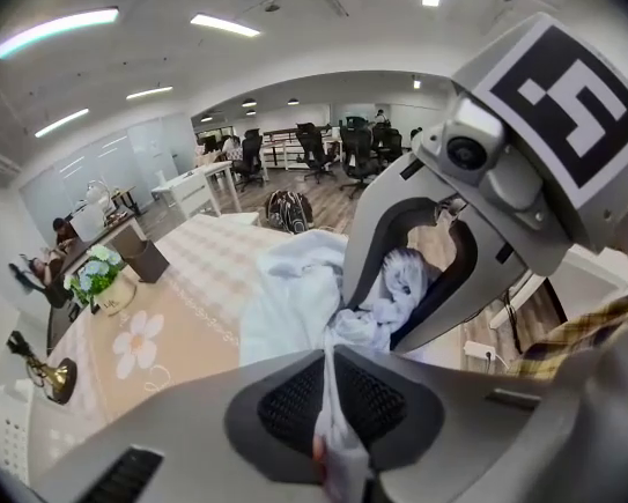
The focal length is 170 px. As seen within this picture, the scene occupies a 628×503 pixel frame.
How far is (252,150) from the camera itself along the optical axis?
274.3cm

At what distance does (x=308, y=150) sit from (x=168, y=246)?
9.290 feet

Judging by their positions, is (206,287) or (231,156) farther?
(231,156)

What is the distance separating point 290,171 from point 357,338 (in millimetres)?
4236

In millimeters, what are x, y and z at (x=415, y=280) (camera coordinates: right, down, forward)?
(70, 20, 109)

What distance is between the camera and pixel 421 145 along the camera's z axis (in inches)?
3.75

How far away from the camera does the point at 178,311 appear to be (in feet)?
1.05

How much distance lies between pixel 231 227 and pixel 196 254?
153 mm

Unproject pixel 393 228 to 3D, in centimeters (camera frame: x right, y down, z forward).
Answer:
(5.9, -1.8, 12.2)

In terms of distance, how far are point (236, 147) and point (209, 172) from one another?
227.1 centimetres

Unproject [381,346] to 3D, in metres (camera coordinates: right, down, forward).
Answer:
(0.049, 0.070, 0.112)

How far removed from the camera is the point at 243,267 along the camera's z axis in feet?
1.35

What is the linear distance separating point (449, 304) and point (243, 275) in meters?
0.39

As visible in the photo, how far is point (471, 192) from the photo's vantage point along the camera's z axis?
8.4cm

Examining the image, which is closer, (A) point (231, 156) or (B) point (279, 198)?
(B) point (279, 198)

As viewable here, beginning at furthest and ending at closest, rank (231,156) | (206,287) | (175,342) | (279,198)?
(231,156) → (279,198) → (206,287) → (175,342)

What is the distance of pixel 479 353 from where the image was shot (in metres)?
0.67

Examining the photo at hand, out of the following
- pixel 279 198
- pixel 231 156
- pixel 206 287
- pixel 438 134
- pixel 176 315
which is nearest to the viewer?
pixel 438 134

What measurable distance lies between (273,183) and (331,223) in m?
1.98

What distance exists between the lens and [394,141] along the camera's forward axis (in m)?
3.46

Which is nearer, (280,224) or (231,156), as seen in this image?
(280,224)

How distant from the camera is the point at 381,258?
0.12 metres

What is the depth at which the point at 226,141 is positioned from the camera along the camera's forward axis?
11.123 feet
